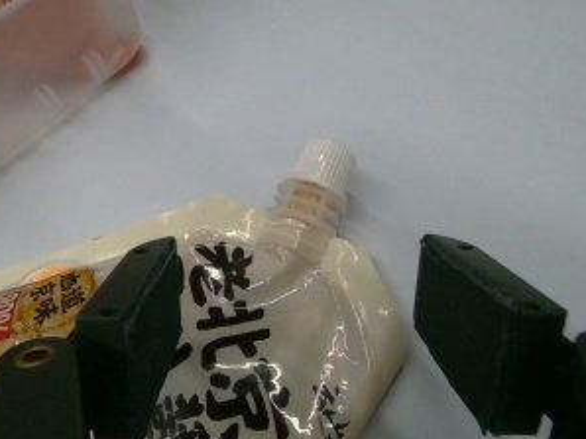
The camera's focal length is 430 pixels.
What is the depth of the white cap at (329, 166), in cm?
13.3
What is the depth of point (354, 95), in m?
0.167
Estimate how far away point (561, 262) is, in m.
0.119
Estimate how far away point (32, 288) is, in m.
0.135
